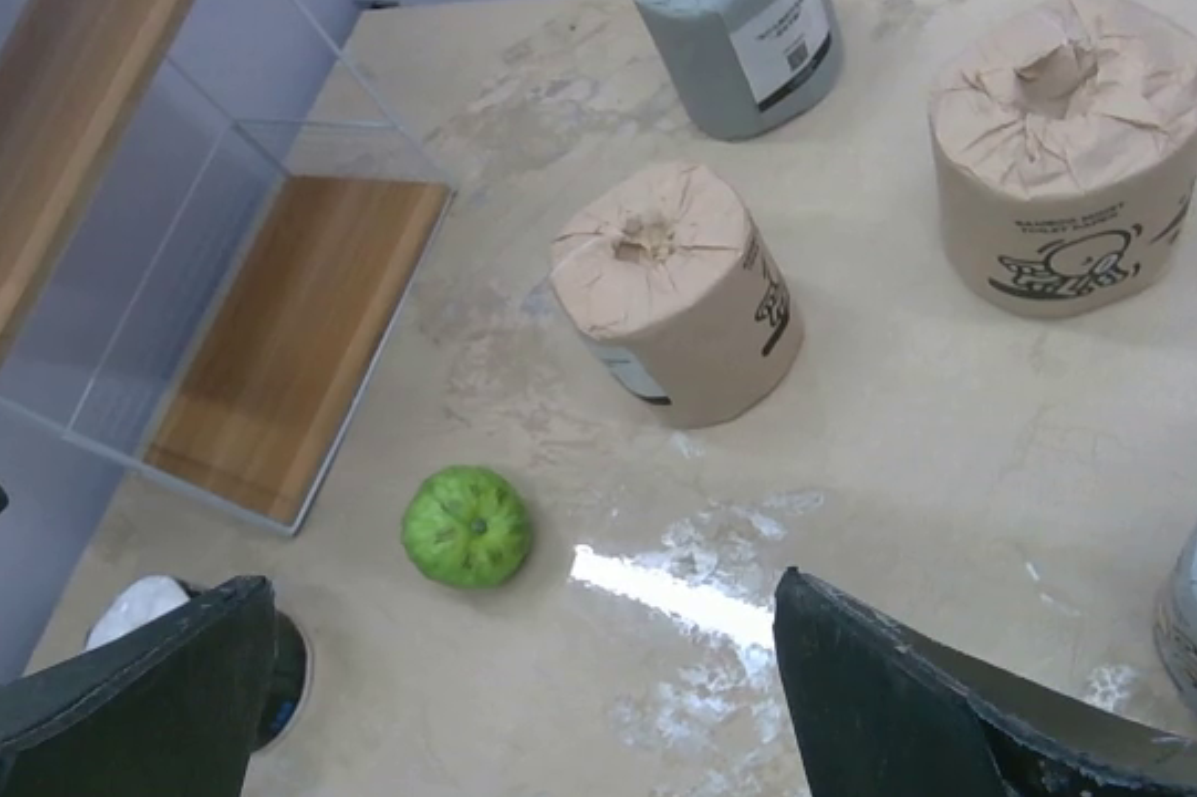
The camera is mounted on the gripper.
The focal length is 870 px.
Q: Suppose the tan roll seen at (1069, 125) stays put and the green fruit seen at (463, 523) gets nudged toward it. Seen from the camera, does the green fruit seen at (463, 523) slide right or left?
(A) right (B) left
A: A
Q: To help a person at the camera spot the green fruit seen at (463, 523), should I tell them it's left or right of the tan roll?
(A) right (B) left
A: B
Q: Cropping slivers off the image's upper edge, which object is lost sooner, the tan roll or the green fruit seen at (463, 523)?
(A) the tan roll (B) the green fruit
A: A
